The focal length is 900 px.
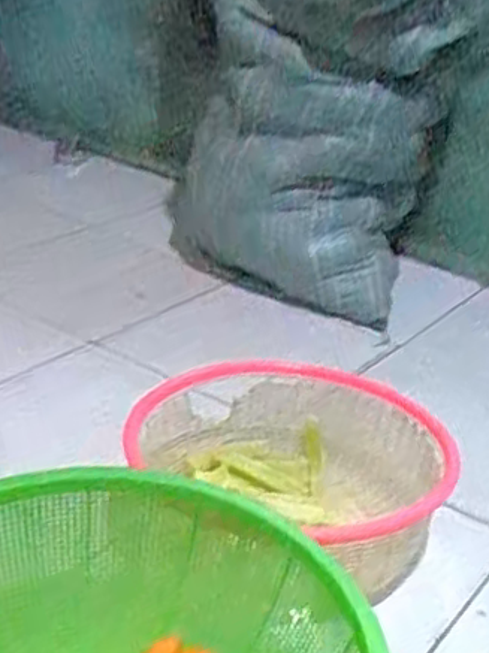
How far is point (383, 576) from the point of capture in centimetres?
76.9

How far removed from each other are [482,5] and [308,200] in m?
0.332

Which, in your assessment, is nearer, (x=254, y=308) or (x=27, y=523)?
(x=27, y=523)

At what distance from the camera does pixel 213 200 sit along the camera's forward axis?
1.319m

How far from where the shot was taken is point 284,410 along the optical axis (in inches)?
38.85

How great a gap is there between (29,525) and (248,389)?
1.096 feet

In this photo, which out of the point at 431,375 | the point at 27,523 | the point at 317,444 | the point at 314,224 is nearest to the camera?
the point at 27,523

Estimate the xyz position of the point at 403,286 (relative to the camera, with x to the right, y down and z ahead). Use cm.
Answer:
(24.0, -6.1, 136.1)

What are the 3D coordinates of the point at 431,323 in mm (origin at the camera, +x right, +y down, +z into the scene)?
(273, -4, 1308)

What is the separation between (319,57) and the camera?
1.181m

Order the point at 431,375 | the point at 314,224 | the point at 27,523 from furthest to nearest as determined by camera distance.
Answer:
the point at 314,224 > the point at 431,375 > the point at 27,523

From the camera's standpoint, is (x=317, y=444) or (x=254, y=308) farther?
(x=254, y=308)

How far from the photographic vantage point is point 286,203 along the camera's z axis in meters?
1.281

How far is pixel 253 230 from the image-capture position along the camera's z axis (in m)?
1.311

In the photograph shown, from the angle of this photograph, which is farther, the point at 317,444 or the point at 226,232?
the point at 226,232

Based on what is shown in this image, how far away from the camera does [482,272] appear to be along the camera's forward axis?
4.518 feet

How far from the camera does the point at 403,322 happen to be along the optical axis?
4.348ft

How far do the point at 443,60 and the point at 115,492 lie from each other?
756 mm

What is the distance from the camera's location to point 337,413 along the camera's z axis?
38.18 inches

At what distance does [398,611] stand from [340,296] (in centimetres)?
61.8

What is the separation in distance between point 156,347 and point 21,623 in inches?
24.46

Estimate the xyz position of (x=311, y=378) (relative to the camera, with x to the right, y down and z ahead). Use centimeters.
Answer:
(7.4, 5.8, 98.7)

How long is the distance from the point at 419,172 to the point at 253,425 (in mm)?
520
